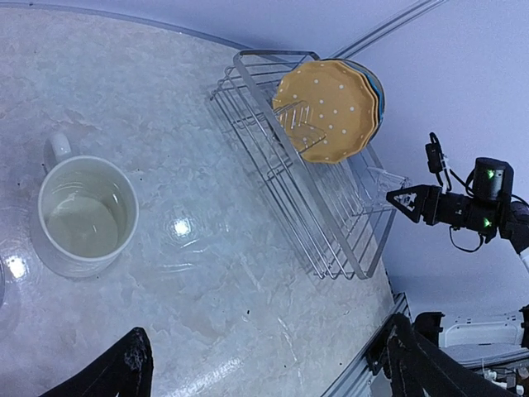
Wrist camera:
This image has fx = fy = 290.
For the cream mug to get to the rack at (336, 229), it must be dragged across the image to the right.
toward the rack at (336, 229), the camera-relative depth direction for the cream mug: farther
